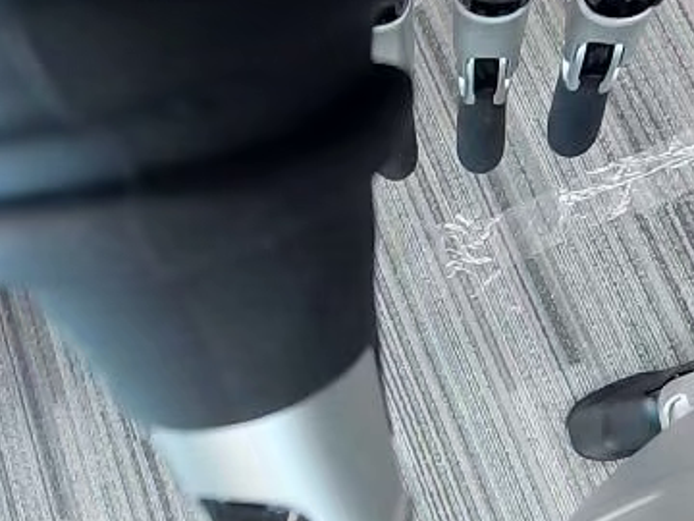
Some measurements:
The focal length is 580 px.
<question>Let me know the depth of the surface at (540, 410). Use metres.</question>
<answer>About 0.558 m.</answer>
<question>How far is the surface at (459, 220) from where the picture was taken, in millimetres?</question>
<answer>About 620 mm.</answer>
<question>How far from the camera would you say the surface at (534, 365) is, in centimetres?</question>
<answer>About 56.7 cm.</answer>
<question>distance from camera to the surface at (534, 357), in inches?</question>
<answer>About 22.4 in.</answer>
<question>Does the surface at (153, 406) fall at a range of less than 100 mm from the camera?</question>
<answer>Yes.</answer>
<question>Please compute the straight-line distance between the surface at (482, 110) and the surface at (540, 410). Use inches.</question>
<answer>About 17.5 in.</answer>
